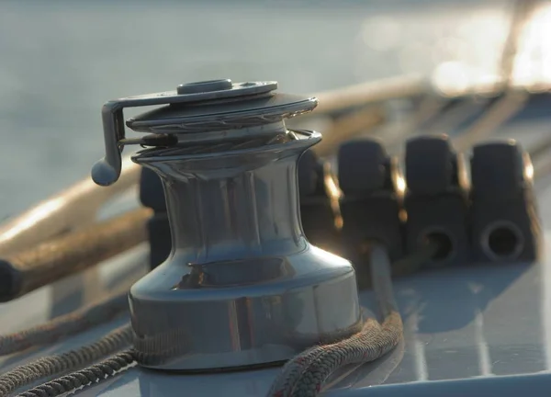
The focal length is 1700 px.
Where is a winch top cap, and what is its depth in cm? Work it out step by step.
Position in the image: (195, 114)
Opposite edges: (105, 136), (316, 99)
Apparent size = √((316 − 105)² + (136 − 99)²) = 214 px
True size ≈ 12.3 cm
Distance = focal length × true size ÷ apparent size = 1700 × 12.3 ÷ 214 = 97.7 cm
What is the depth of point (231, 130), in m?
0.977
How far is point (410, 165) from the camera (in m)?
1.282
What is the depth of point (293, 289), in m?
0.983
